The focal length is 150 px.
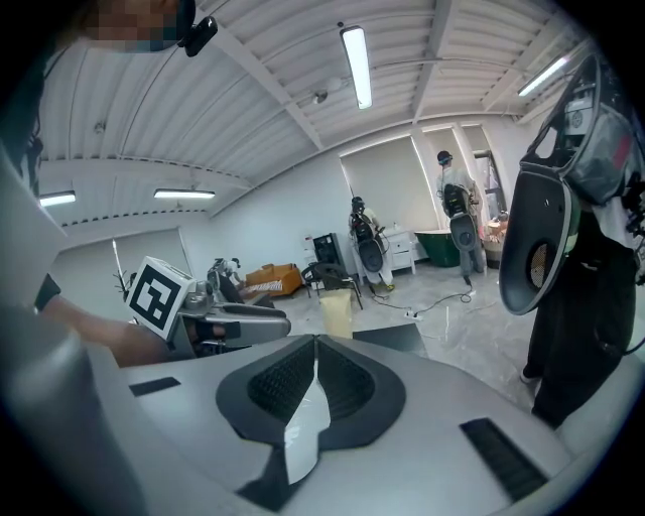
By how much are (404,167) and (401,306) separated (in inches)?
102.10

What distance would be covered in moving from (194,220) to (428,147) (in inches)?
229.21

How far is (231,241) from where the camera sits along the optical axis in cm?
383.4

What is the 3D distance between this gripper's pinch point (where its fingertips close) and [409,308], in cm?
181.7

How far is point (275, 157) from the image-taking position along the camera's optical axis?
267.5cm

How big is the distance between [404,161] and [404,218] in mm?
1134

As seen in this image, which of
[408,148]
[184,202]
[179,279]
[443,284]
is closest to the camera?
[179,279]

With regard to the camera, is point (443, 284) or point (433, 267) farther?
point (433, 267)

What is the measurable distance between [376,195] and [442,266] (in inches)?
70.30

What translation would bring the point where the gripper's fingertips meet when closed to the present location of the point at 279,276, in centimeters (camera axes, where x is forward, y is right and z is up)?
(326.2, -92.0, -36.0)

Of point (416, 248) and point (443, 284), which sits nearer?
point (443, 284)

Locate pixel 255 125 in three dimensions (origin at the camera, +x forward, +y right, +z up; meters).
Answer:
(1.645, -0.920, 1.884)

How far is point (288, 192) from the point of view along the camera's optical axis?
3.146 meters

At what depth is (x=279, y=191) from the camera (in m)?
3.196

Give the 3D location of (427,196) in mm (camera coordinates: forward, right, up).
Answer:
(2490, 2095, 1222)

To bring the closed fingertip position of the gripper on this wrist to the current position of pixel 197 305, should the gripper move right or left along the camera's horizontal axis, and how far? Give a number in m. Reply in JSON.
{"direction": "left", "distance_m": 0.140}

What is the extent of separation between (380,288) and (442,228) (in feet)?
6.039

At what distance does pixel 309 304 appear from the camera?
2.493 m

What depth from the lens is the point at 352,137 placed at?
7.727 feet

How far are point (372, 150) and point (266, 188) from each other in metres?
2.451

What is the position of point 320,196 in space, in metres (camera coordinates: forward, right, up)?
(2.982, 0.009, 1.281)

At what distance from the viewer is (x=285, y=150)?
8.345ft

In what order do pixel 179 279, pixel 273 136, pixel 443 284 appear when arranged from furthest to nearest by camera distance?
pixel 273 136 → pixel 443 284 → pixel 179 279

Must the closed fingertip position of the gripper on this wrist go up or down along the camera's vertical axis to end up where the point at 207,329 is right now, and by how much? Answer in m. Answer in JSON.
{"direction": "down", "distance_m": 0.027}

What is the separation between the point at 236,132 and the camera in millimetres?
1635

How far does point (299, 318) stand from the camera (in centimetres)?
211.6

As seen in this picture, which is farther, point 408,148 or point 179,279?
point 408,148
